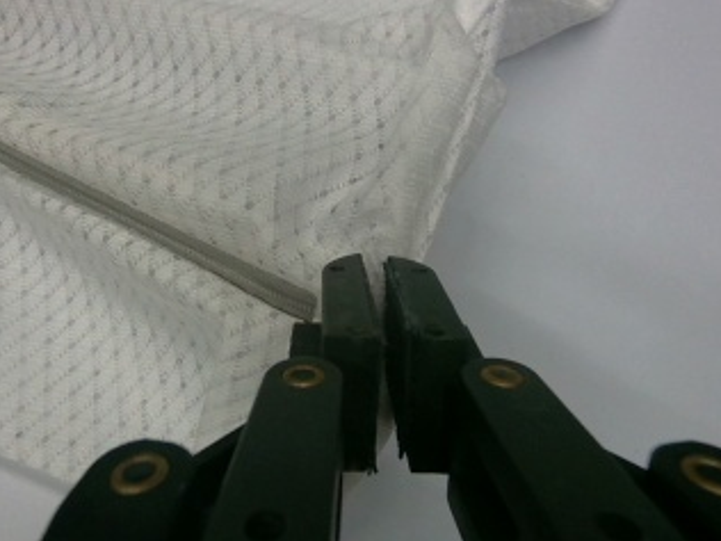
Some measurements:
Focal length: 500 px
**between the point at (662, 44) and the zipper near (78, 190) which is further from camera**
The point at (662, 44)

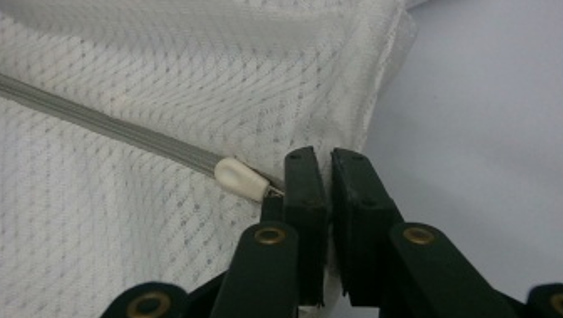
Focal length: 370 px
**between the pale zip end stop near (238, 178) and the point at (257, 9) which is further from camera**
The point at (257, 9)

